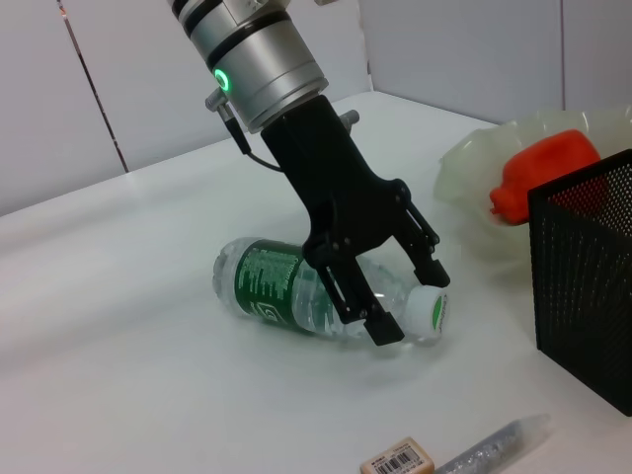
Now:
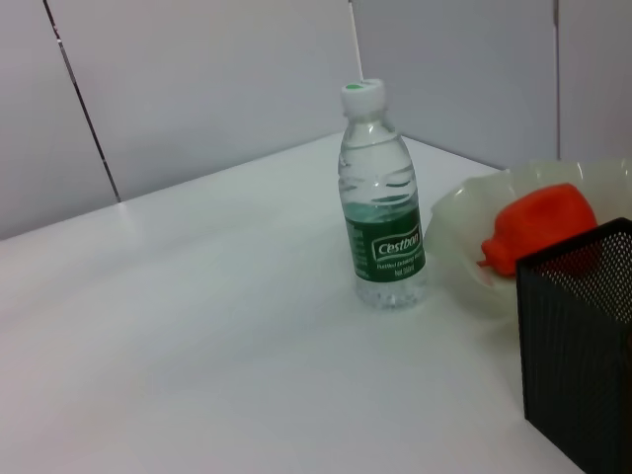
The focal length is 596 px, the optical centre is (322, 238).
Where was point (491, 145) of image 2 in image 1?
[495, 102]
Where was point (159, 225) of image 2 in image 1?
[169, 192]
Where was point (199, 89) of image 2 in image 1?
[203, 57]
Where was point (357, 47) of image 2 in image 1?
[358, 11]
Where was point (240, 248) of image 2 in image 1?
[251, 209]
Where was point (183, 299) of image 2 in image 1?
[199, 258]
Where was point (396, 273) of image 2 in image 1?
hidden
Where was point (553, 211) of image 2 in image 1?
[560, 157]
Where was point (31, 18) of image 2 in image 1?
out of view
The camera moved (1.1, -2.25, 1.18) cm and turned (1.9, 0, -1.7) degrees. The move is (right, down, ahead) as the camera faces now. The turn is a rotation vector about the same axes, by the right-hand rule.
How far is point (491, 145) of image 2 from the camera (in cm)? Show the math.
Same point in image 1: (495, 102)
Lens distortion: small
Without the rotation = (495, 102) rotated by (-1.9, 0, 1.7) degrees = (497, 128)
Disparity in y = 128 − 145 = -17 px
Pixels from centre = 128 − 238 = -110 px
Depth = (focal length × move down − pixels from centre × move ahead) ÷ disparity = (596 × (-2.25) − (-110) × 1.18) ÷ (-17) = (-1341 − (-129.8)) ÷ (-17) = -1211.2 ÷ (-17) = 71.2 cm
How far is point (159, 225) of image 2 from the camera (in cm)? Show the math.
Same point in image 1: (169, 192)
Lens distortion: small
Without the rotation = (169, 192) rotated by (-1.9, 0, 1.7) degrees = (170, 207)
Disparity in y = 207 − 225 = -18 px
Pixels from centre = 207 − 238 = -31 px
Depth = (focal length × move down − pixels from centre × move ahead) ÷ disparity = (596 × (-2.25) − (-31) × 1.18) ÷ (-18) = (-1341 − (-36.58)) ÷ (-18) = -1304.42 ÷ (-18) = 72.5 cm
